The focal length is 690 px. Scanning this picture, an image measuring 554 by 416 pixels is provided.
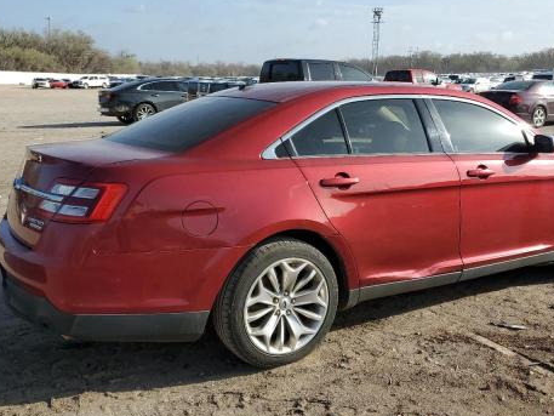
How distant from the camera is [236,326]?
3.74 meters

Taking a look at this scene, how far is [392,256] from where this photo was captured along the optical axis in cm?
431

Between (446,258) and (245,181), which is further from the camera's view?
(446,258)

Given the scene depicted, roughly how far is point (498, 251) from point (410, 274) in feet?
2.84

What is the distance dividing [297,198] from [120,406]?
1.44 metres

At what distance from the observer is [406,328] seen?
15.0 feet

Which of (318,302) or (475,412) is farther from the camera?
(318,302)

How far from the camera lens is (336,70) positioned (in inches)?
664

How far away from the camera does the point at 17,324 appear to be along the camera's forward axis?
4.57m

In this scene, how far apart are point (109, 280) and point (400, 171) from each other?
6.27ft

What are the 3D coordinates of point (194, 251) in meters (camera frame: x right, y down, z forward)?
(-0.42, 0.23, 3.59)

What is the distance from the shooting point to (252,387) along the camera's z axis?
12.3 feet

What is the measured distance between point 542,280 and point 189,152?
3.33m

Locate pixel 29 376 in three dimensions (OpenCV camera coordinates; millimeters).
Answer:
(-1355, 925, 3859)

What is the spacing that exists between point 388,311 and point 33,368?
2378mm

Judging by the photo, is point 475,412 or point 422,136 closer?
point 475,412

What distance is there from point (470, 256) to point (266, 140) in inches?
68.7

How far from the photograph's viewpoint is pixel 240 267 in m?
3.73

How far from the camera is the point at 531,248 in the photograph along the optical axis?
5.08 m

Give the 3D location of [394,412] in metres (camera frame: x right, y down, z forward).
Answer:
(0.59, 1.02, 3.40)

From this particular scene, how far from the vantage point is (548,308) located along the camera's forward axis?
16.1 ft
